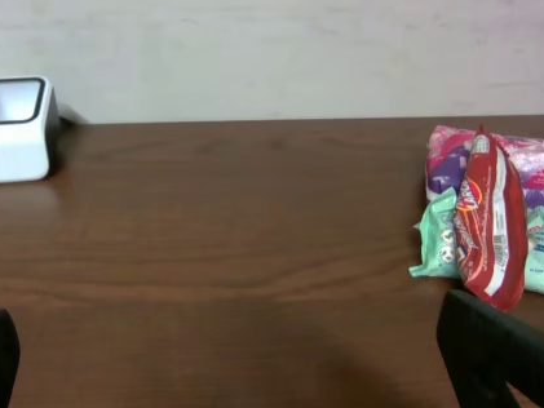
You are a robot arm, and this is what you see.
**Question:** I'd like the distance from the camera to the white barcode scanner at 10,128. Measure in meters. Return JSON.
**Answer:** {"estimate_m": 0.445}

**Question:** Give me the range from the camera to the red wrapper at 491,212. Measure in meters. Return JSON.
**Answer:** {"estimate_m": 0.305}

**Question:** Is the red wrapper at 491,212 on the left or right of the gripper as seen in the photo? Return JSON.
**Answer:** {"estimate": "right"}

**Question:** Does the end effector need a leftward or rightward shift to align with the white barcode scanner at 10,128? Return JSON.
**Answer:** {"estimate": "left"}

